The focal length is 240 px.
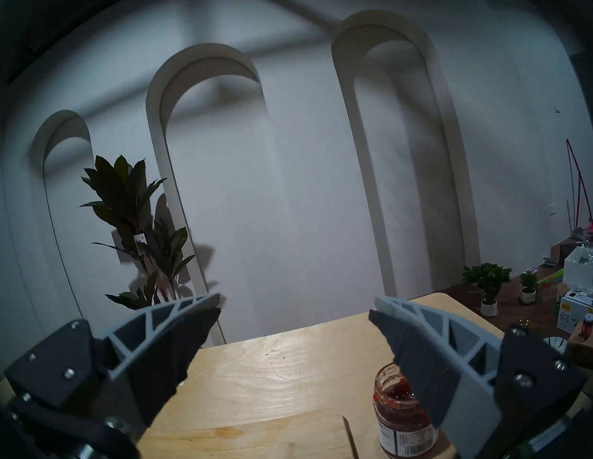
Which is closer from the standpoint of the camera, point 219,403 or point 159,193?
point 219,403

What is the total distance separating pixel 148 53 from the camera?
4.508ft

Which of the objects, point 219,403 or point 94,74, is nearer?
point 219,403

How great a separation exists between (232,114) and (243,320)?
1559 mm

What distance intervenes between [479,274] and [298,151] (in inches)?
57.98

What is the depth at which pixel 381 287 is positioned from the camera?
1.611 meters

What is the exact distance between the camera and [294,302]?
1.797 m

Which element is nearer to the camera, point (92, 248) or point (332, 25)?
point (332, 25)

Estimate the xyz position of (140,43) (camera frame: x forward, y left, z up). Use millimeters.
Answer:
(1360, 1118, 1341)

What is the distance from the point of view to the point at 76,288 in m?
1.736

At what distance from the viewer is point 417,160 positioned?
5.606 feet

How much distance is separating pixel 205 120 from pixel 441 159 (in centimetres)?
180.5

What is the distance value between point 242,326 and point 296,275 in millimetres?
603

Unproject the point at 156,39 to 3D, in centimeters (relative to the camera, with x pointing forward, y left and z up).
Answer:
(136.4, 98.7, 134.2)

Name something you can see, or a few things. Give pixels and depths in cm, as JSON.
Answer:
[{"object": "jam jar", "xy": [402, 423], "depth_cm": 15.8}]

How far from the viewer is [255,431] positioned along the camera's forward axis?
0.230 meters

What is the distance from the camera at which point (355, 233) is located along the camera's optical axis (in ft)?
5.131

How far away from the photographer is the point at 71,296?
1715 mm
